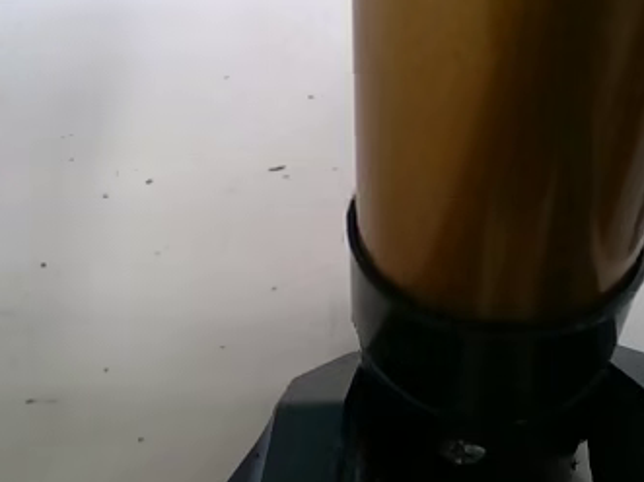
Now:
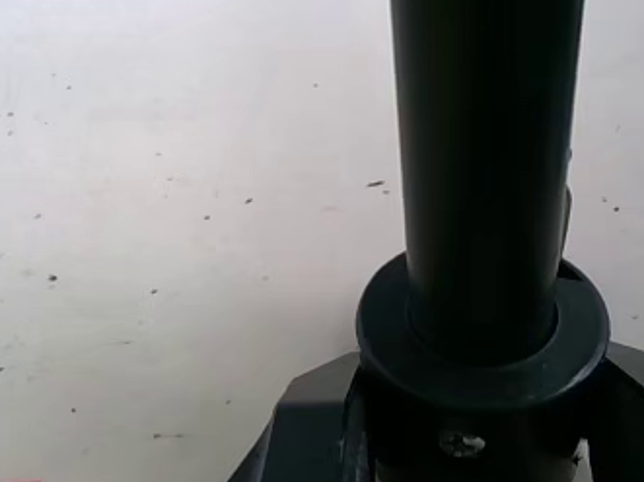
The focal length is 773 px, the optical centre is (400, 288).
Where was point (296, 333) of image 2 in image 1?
[183, 306]
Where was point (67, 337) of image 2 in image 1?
out of view
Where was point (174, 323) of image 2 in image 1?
[59, 295]
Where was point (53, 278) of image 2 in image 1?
out of view
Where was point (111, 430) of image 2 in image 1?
out of view
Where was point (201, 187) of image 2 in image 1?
[102, 168]
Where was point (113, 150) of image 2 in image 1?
[17, 131]
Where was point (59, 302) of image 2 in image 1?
out of view
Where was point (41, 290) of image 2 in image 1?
out of view
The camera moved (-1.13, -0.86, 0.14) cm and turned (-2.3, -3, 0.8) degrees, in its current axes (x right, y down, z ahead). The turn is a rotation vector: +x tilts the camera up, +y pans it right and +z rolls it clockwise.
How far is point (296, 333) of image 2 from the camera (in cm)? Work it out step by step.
In image 1: (183, 306)
Lens distortion: small
With the camera's turn undone = (183, 306) rotated by (2.3, 3, -0.8) degrees = (226, 278)
Shift in x = 226 − 296 = -70 px
Pixels from centre = 226 − 400 = -174 px
Depth = (focal length × move right − pixels from centre × move ahead) ÷ shift = (773 × (-1.13) − (-174) × 0.14) ÷ (-70) = (-873.49 − (-24.36)) ÷ (-70) = -849.13 ÷ (-70) = 12.1 cm
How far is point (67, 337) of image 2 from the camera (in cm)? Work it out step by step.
In image 1: out of view, so can't triangulate
Depth by eye ≈ 12.1 cm
